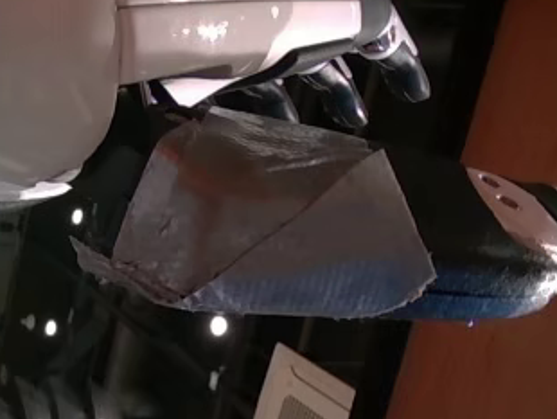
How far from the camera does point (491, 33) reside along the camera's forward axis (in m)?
0.735

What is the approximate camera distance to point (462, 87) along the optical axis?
73.8 cm

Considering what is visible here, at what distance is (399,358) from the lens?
0.756 metres

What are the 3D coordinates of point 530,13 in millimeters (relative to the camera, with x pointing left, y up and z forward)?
(-248, 192, 712)

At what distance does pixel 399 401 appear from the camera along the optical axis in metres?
0.753

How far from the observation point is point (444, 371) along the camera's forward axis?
71.7cm

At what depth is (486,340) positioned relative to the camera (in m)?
0.685

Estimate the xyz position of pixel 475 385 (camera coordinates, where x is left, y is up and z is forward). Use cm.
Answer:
(-19.2, -17.2, 68.5)

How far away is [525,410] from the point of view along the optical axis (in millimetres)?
637

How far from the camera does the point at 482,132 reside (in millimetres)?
734

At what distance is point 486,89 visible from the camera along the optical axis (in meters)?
0.739
